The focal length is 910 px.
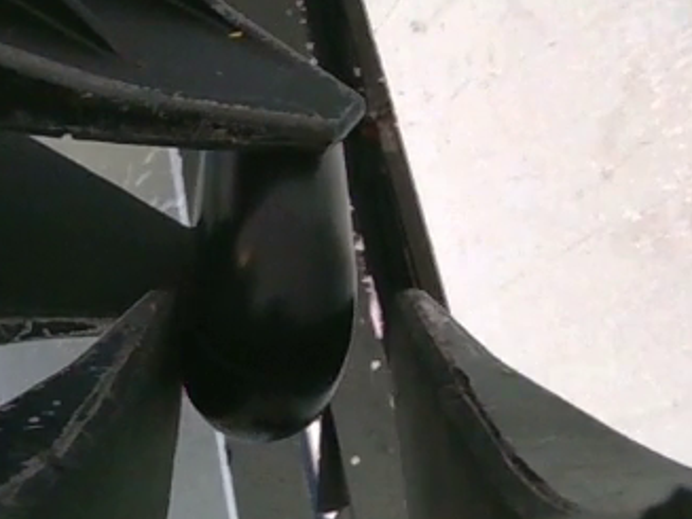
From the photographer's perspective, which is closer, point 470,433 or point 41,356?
point 470,433

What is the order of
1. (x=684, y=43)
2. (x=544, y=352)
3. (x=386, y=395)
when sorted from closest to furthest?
(x=684, y=43) → (x=544, y=352) → (x=386, y=395)

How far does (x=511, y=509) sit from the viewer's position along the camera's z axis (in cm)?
6.6

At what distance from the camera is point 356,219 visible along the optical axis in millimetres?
368

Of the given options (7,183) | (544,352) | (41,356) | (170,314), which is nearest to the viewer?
(170,314)

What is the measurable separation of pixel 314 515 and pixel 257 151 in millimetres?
264

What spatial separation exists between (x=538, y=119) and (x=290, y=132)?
17.7 cm

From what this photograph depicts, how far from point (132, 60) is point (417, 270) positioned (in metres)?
0.225

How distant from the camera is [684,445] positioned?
253 mm

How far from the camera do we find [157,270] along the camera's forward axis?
6.63 inches

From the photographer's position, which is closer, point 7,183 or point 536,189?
point 7,183

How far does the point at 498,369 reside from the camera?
0.107m

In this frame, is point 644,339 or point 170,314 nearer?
point 170,314

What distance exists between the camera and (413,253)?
34.3 centimetres

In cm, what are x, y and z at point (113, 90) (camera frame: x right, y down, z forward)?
(-3.2, -2.3, 12.2)

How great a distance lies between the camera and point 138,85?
124 millimetres

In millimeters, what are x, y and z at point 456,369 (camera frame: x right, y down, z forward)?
(12, 12, 105)

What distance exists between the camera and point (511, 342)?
11.89 inches

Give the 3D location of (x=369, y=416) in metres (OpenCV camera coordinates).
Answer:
(0.008, 0.059, 0.352)

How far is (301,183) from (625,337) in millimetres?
163

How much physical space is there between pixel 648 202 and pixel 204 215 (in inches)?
6.53

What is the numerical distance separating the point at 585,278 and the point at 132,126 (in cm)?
18.6

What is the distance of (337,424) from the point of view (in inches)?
14.45
